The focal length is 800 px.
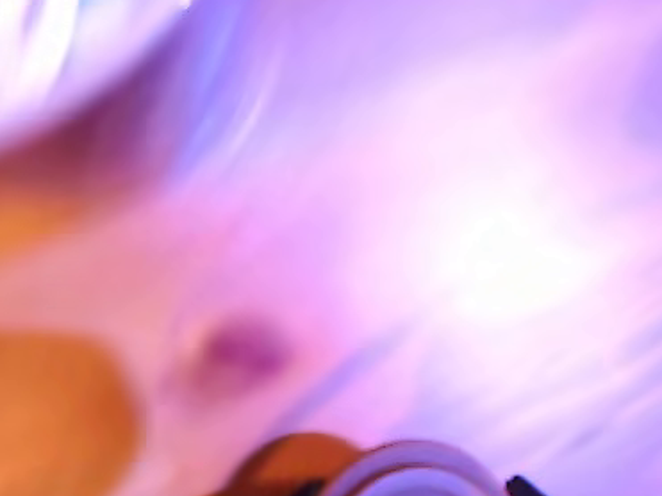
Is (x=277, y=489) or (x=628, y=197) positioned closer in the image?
(x=277, y=489)

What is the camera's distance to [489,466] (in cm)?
19.6

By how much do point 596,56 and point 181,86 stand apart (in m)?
0.109

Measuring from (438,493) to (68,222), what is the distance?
12.1cm

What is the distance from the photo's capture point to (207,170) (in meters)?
0.198

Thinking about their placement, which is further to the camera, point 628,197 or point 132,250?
point 628,197

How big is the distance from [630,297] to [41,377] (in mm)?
147

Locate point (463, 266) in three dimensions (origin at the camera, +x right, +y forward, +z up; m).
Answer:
(0.034, 0.203, -0.005)

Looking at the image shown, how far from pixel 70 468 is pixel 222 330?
0.149 feet

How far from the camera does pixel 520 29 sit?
21.5cm

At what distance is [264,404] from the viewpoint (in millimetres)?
190

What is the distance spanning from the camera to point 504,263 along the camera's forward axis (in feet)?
0.672

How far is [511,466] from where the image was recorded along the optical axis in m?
0.196

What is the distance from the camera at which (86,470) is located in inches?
7.16

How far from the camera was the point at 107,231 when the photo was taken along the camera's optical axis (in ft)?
0.630

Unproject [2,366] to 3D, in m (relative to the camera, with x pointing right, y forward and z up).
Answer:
(-0.073, 0.184, -0.027)

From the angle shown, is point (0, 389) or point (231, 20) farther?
point (231, 20)

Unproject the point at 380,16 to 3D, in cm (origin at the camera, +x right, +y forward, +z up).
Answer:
(1.3, 21.0, 5.8)

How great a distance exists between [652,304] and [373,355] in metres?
0.077

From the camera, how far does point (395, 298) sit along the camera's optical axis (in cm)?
19.9
